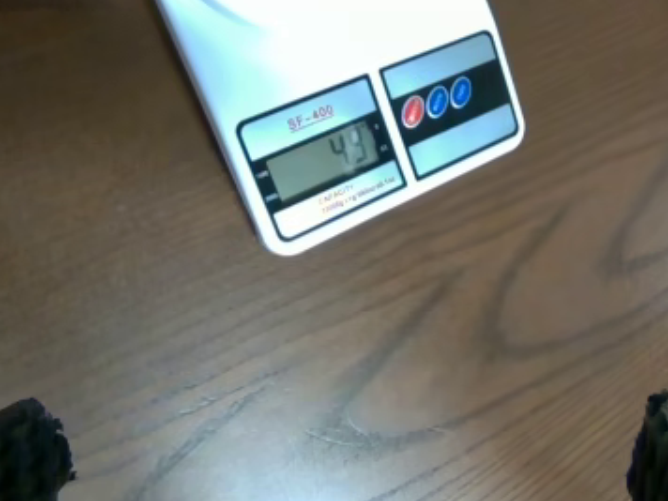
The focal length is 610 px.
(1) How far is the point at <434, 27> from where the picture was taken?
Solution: 28.8 centimetres
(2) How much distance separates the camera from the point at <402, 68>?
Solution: 28.2 centimetres
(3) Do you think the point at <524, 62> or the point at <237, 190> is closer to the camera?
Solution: the point at <237, 190>
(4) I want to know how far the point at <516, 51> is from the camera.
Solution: 33.2 centimetres
